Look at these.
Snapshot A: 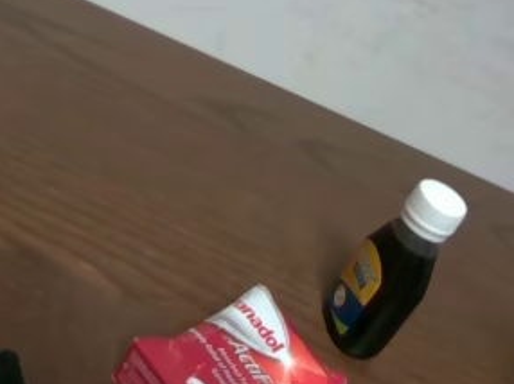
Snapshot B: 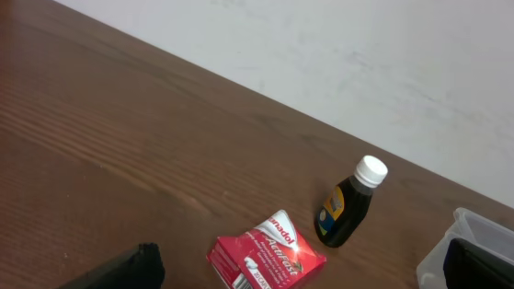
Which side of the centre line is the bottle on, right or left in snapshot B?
Right
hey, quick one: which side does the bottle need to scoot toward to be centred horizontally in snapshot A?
Left
